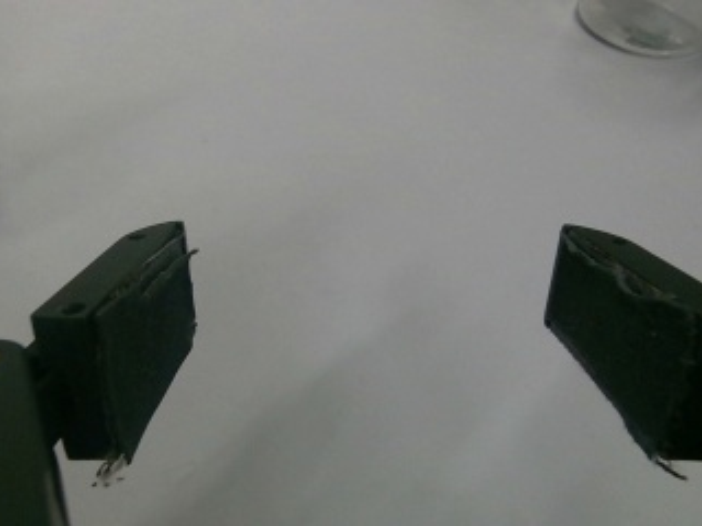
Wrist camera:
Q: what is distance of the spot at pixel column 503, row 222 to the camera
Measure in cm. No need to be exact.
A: The camera is 20 centimeters from the spot at pixel column 503, row 222.
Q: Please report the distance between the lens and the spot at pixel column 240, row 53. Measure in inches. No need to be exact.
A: About 10 inches from the camera.
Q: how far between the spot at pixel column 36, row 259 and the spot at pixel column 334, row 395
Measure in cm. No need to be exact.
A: Estimated: 12 centimeters.
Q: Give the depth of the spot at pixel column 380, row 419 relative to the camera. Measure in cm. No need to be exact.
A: 14 centimeters.
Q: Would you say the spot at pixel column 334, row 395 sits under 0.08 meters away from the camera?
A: no
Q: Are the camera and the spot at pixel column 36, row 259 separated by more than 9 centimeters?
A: yes
